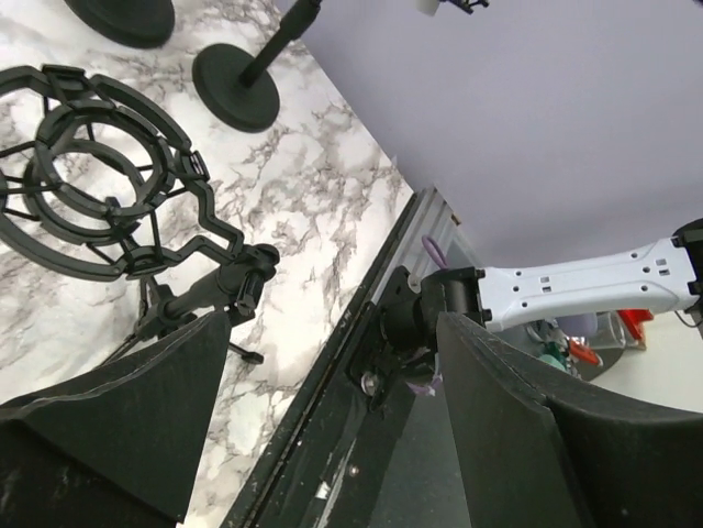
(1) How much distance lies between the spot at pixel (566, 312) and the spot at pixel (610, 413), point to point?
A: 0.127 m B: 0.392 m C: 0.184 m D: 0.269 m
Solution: B
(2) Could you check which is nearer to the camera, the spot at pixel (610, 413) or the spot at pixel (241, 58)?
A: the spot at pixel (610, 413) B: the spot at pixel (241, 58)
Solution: A
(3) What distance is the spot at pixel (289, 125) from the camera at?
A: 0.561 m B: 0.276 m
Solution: A
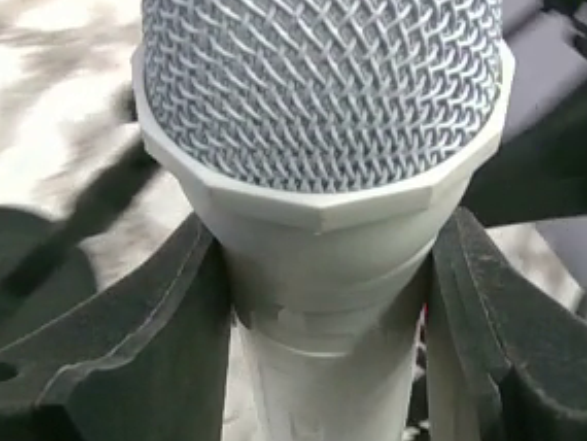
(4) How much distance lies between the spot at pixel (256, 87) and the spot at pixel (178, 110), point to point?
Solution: 0.013 m.
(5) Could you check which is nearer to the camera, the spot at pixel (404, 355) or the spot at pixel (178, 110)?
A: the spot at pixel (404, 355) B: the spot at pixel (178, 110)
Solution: B
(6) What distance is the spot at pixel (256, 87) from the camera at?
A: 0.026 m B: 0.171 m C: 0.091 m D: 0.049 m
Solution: C
